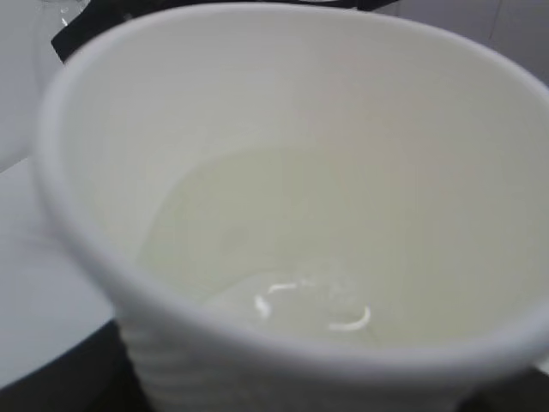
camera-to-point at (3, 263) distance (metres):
0.368
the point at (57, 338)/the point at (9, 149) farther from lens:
point at (9, 149)
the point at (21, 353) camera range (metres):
0.294
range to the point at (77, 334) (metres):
0.308
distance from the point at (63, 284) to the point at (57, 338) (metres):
0.056
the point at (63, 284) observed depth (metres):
0.350
